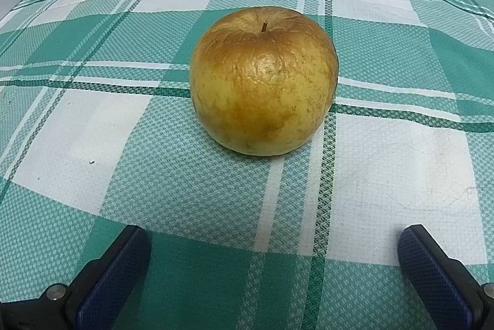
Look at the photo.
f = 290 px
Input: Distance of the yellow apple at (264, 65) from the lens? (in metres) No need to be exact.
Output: approx. 0.10 metres
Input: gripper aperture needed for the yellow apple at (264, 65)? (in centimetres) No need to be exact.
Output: approx. 6 centimetres
